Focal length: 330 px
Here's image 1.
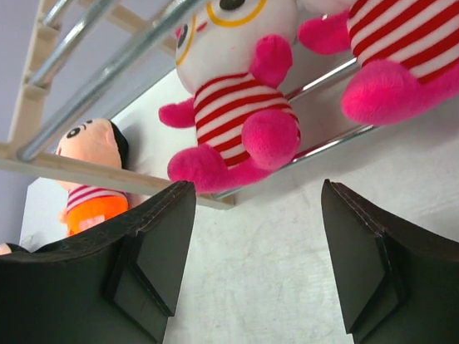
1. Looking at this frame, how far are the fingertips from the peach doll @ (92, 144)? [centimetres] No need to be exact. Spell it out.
thirty-six centimetres
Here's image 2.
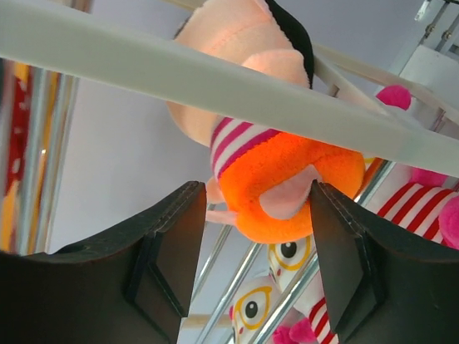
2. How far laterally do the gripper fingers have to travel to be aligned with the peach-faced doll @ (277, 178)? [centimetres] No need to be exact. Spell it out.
one centimetre right
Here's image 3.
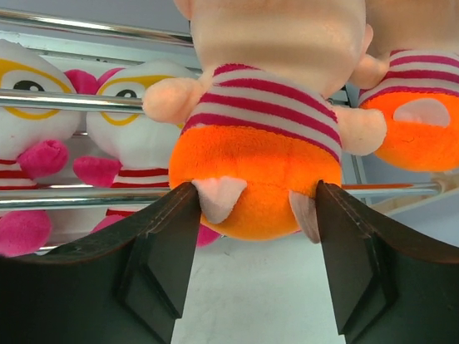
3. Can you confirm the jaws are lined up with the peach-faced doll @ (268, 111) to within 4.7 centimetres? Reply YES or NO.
YES
